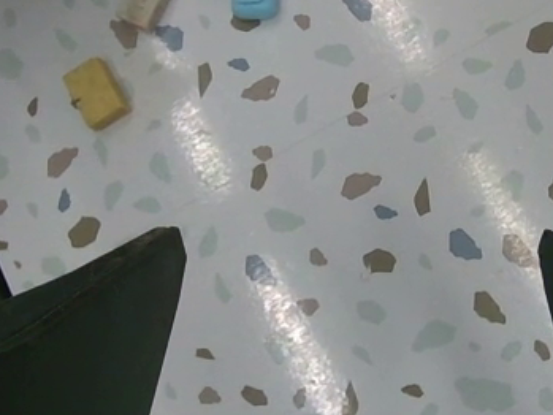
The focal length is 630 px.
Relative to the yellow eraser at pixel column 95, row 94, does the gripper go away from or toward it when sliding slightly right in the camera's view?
away from

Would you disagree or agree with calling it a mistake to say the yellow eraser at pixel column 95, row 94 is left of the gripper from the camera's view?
disagree

